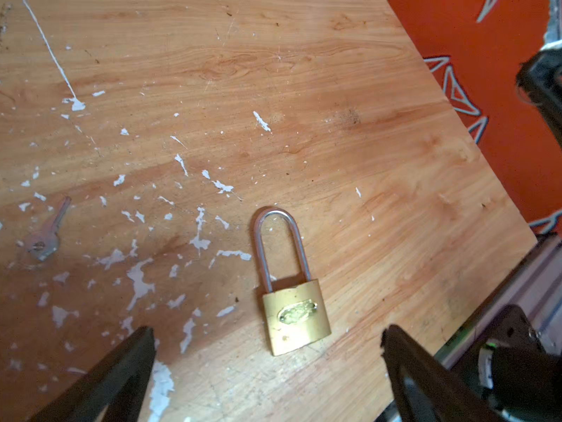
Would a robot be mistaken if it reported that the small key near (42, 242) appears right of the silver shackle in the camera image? yes
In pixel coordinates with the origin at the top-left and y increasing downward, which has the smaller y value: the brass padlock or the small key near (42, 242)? the small key
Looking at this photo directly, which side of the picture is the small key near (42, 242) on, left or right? left
